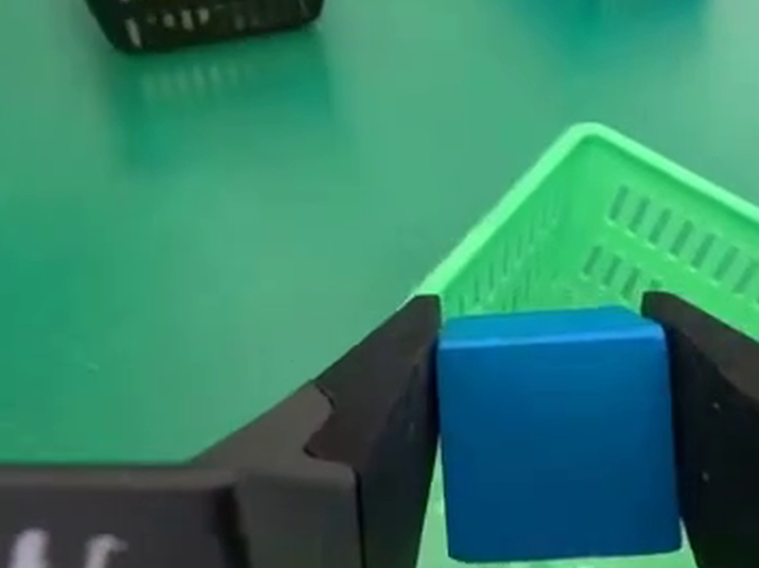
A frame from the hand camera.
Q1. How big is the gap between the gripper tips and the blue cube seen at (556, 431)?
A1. Estimated at 0.025 metres.

